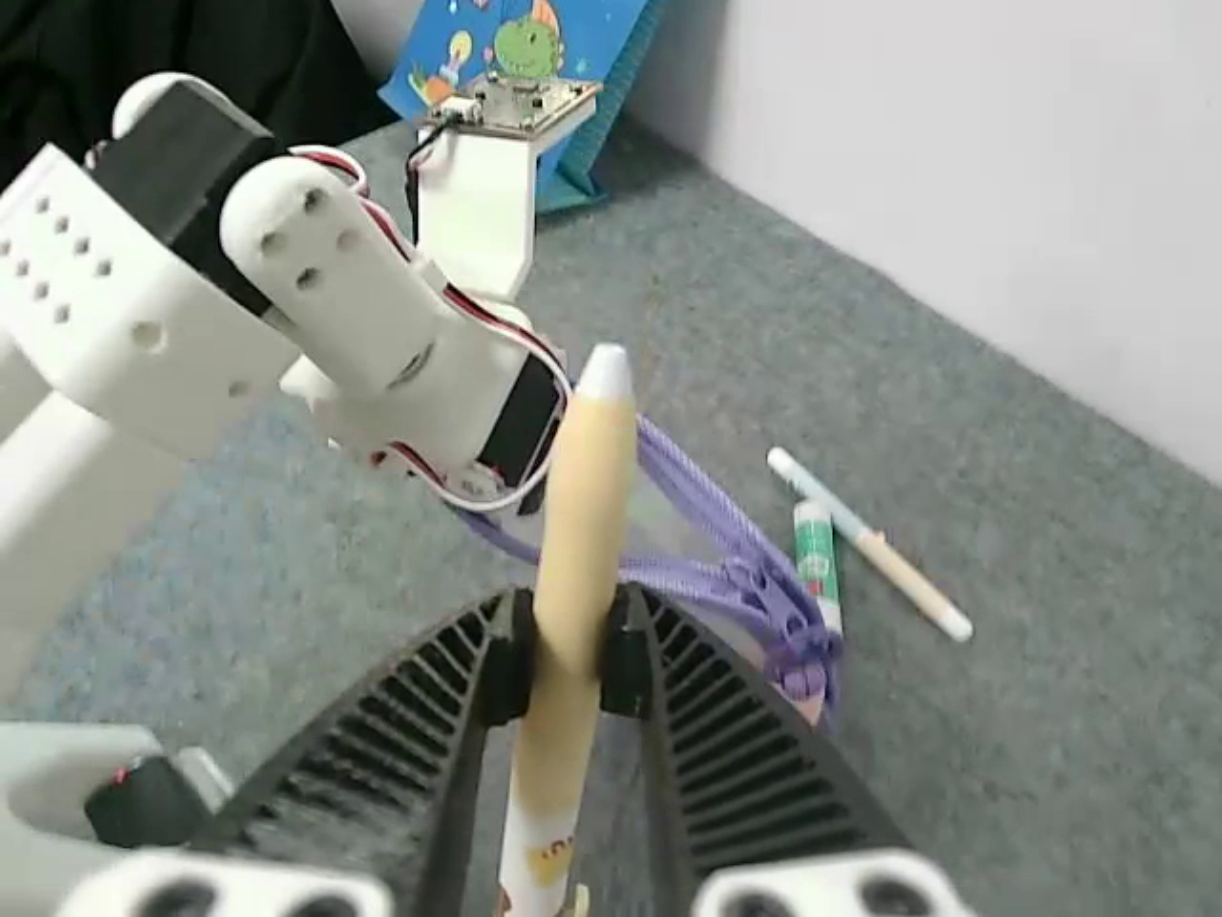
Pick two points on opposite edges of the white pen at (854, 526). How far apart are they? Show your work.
True size ≈ 14.2 cm
Endpoints: (773, 449), (969, 637)
Apparent size = √((969 - 773)² + (637 - 449)²) = 272 px
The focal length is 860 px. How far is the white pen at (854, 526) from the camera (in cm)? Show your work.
Depth = focal length · true size / apparent size = 860 · 14.2 / 272 = 44.9 cm
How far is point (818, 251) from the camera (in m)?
0.613
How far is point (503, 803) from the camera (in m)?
0.368
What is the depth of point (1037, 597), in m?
0.435
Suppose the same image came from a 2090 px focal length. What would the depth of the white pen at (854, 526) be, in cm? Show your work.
Depth = focal length · true size / apparent size = 2090 · 14.2 / 272 = 109.1 cm
